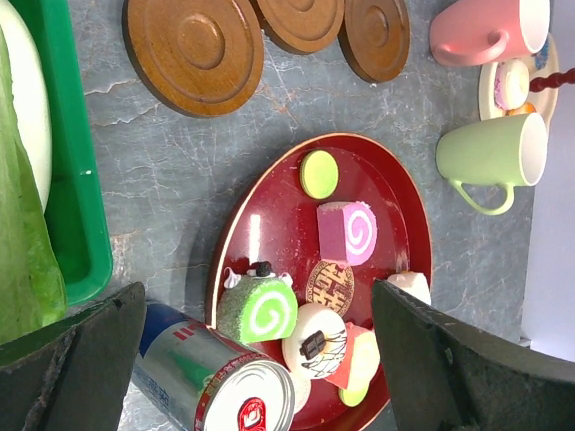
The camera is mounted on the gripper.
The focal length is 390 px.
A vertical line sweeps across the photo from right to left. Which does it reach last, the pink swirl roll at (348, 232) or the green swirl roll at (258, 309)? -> The green swirl roll
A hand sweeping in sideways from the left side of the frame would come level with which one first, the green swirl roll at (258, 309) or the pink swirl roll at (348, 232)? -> The green swirl roll
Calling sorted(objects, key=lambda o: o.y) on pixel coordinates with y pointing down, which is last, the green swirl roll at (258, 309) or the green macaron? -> The green swirl roll
